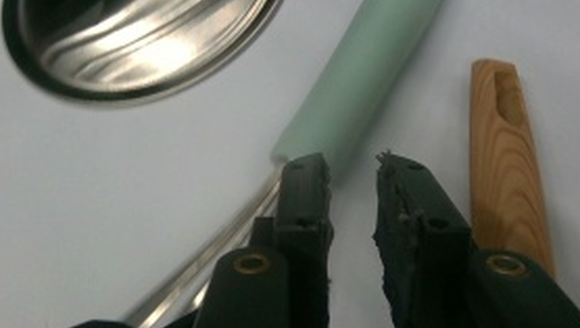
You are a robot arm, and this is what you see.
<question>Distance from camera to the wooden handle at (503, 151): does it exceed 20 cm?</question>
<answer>no</answer>
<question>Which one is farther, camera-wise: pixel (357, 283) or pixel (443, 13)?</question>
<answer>Between pixel (357, 283) and pixel (443, 13), the more distant from the lens is pixel (443, 13).</answer>
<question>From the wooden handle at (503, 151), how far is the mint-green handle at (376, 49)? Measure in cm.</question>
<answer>The estimated distance from the mint-green handle at (376, 49) to the wooden handle at (503, 151) is 5.7 cm.</answer>
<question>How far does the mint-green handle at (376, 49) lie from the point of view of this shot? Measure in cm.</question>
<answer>The mint-green handle at (376, 49) sits 16.0 cm from the camera.</answer>
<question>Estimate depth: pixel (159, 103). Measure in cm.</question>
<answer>The range from the camera to pixel (159, 103) is 19.0 cm.</answer>
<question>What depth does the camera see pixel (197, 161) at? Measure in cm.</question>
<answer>In camera coordinates, pixel (197, 161) has a depth of 17.7 cm.</answer>
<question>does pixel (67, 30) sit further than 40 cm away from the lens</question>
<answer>no</answer>
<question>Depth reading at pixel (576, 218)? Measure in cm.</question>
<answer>The estimated depth of pixel (576, 218) from the camera is 14.1 cm.</answer>
